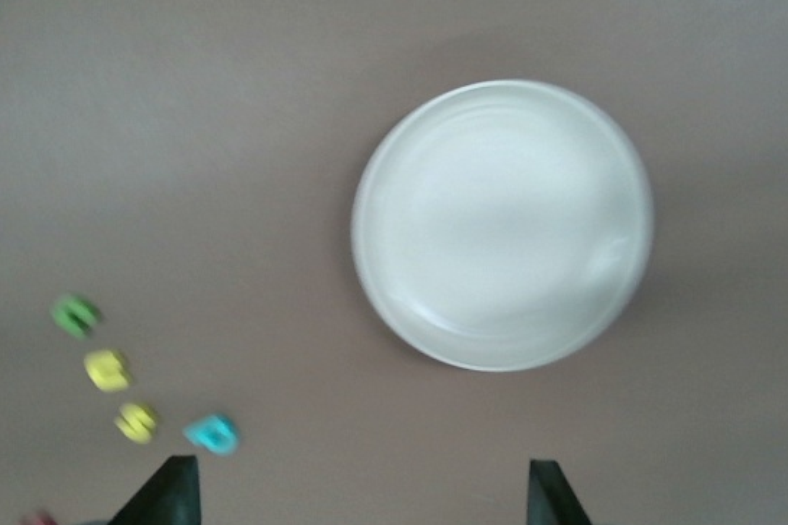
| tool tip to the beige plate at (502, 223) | 26.1 cm |
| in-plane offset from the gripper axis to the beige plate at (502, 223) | right 8.1 cm; up 6.4 cm |
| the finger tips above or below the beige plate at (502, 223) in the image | below |
